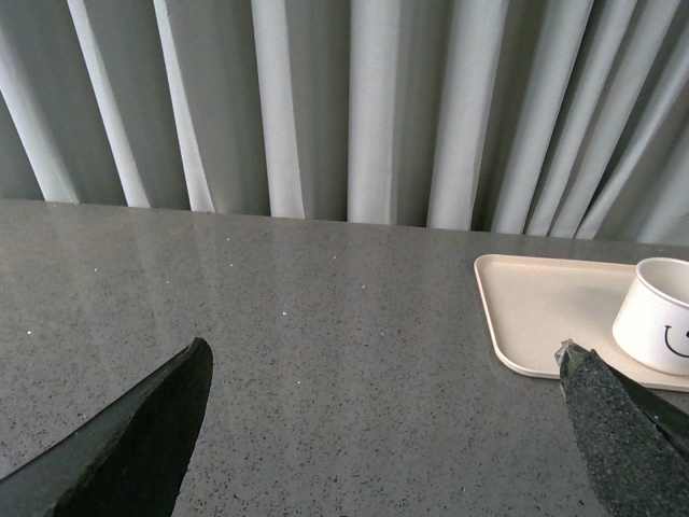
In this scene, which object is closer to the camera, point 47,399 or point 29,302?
point 47,399

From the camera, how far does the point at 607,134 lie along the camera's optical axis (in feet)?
1.857

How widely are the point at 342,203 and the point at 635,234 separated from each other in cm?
47.0

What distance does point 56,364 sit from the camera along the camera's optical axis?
0.420m

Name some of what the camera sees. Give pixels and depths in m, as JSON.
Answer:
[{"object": "mug", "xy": [657, 329], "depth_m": 0.411}, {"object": "plate", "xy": [549, 312], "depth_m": 0.503}]

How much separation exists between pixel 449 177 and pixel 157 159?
1.537 ft

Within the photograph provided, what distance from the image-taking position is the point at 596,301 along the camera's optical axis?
0.523 metres

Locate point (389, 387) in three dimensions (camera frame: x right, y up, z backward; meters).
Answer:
(0.043, -0.114, -0.401)

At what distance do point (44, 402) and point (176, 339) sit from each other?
0.123 m

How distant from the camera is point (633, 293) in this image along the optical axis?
1.433 ft

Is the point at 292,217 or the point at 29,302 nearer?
the point at 29,302

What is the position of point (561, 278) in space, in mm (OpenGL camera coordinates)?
(289, -18, -567)

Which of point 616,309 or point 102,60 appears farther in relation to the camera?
point 102,60

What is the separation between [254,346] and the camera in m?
0.445

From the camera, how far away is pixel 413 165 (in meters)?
0.655

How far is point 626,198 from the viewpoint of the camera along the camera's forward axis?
2.101ft

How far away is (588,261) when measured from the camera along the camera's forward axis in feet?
1.992

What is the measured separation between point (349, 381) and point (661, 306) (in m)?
0.303
